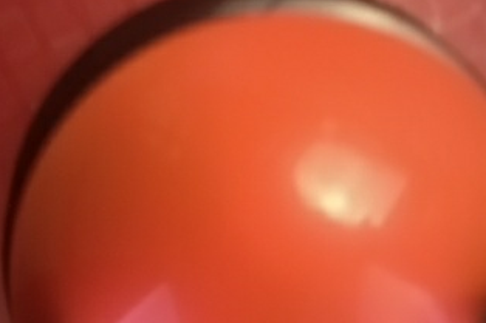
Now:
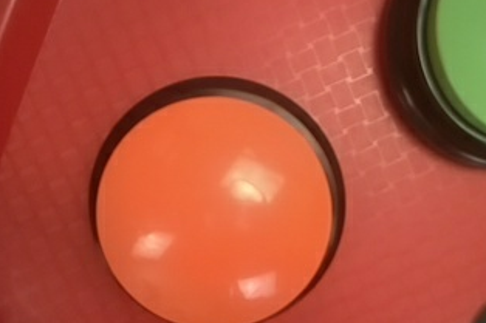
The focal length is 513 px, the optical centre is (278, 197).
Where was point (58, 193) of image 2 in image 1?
out of view
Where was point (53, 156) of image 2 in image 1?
out of view
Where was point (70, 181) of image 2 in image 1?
out of view
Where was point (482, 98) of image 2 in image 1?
out of view
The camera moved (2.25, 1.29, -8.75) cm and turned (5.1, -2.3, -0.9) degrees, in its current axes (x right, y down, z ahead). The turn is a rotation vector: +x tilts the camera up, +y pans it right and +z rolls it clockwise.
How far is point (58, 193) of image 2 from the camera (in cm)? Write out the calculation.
Match in image 1: out of view, so can't triangulate
Depth: about 17.8 cm
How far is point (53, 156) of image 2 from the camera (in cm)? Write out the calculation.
Match in image 1: out of view, so can't triangulate
Depth: about 17.6 cm
